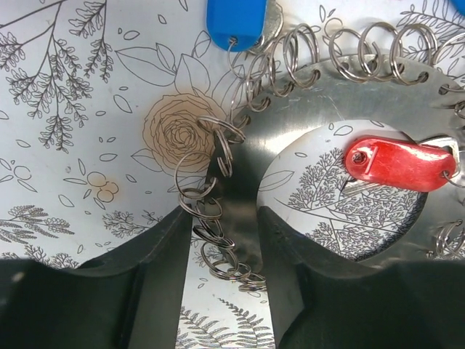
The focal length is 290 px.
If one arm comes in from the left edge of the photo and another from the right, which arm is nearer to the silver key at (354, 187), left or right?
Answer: right
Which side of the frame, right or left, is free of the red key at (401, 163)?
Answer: left
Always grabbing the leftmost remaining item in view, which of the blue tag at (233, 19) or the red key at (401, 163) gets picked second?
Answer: the red key
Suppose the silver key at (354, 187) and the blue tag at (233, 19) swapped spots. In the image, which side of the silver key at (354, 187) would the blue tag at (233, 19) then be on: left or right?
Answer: right
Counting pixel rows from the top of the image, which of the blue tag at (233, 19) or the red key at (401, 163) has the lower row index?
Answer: the blue tag
